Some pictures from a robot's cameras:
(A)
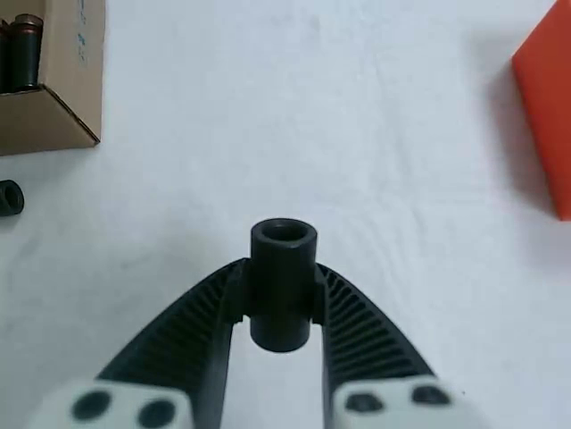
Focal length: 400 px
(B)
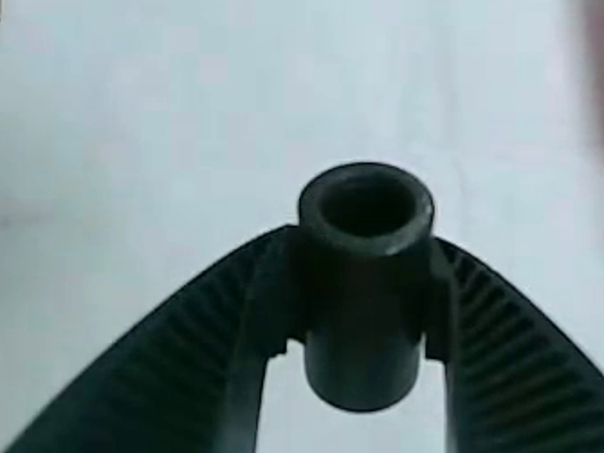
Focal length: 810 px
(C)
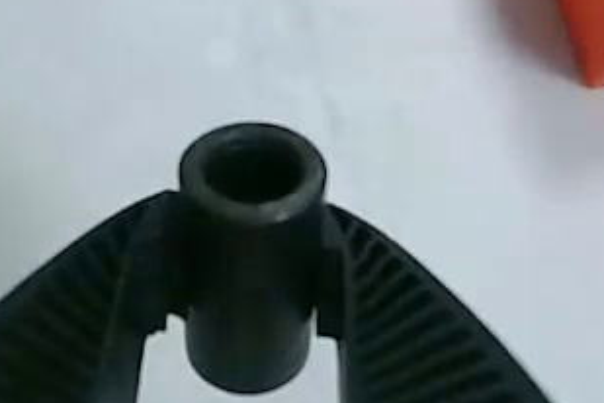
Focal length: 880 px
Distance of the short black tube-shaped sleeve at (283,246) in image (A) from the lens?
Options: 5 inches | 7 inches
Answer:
5 inches
